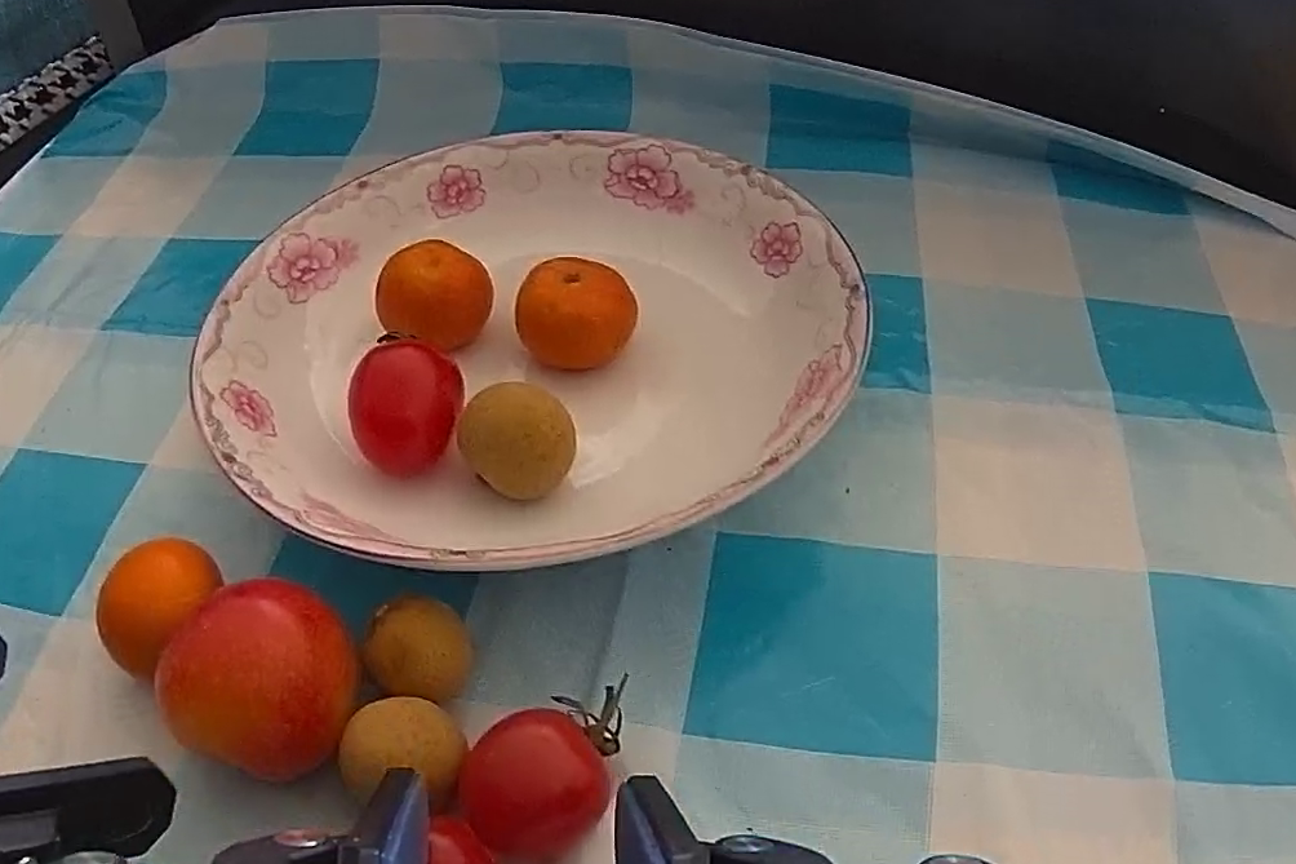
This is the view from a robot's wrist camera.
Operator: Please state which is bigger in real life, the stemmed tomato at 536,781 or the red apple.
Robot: red apple
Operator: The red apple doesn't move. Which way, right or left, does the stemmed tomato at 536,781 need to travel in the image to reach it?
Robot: left
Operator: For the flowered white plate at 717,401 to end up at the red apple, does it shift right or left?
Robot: left
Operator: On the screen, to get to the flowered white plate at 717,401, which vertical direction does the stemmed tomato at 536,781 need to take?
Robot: up
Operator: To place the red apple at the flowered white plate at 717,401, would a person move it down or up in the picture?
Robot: up
